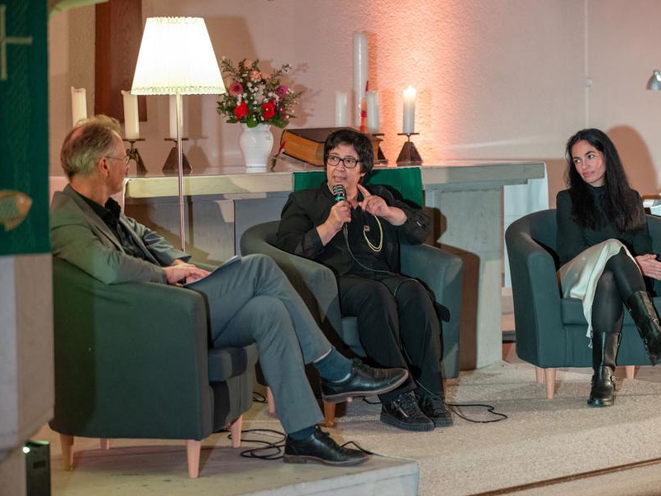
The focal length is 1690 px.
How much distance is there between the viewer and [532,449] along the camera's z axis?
18.7 feet

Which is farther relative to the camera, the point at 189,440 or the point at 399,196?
the point at 399,196

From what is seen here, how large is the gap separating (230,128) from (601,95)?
395 centimetres

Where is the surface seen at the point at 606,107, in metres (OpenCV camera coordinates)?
(2.00, -1.02, 12.29)

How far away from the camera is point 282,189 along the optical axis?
6823mm

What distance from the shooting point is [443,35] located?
36.2 feet

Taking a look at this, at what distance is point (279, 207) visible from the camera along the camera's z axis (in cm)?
733

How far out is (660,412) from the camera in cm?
625

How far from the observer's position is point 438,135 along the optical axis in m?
11.0

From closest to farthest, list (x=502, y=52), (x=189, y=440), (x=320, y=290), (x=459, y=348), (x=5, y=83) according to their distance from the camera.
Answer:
(x=5, y=83)
(x=189, y=440)
(x=320, y=290)
(x=459, y=348)
(x=502, y=52)

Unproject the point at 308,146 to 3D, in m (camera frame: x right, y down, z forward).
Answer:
(-0.09, -0.43, 7.15)

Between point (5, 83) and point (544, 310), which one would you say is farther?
point (544, 310)

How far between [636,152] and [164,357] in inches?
319

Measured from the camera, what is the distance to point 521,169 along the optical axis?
744 centimetres

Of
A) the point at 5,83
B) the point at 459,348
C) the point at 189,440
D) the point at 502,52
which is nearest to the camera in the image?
the point at 5,83

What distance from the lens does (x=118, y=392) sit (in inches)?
195

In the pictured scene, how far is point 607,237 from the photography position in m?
6.93

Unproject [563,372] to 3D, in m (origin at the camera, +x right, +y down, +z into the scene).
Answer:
(1.04, 0.55, 7.50)

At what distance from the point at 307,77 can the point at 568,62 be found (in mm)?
2938

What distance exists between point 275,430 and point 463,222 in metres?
1.93

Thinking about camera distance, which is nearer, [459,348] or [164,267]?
[164,267]

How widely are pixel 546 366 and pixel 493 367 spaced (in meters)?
1.04

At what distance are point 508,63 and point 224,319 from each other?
666 centimetres
